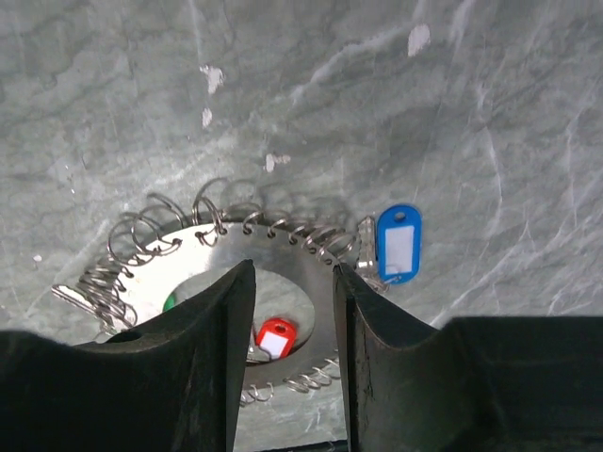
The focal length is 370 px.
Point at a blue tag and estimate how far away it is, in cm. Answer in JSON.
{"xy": [399, 225], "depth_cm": 18.6}
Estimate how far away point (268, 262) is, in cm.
19.6
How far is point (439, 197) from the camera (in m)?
0.179
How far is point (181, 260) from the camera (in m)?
0.191
